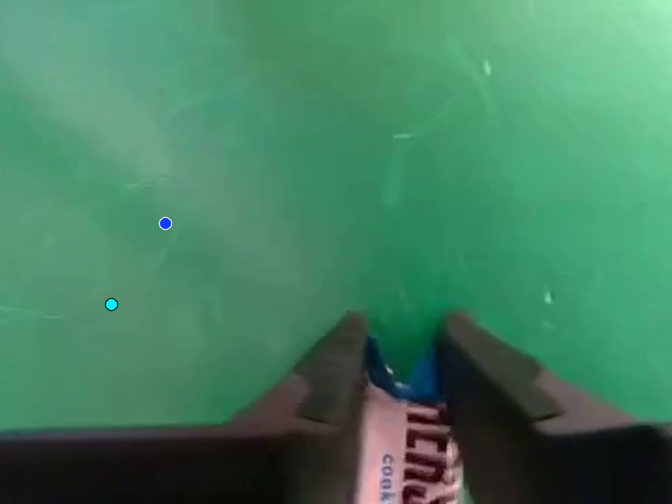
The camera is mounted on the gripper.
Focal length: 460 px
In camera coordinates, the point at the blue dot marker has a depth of 4.8 in.
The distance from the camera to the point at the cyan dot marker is 4.7 in.
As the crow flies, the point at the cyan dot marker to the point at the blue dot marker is 1.0 in.
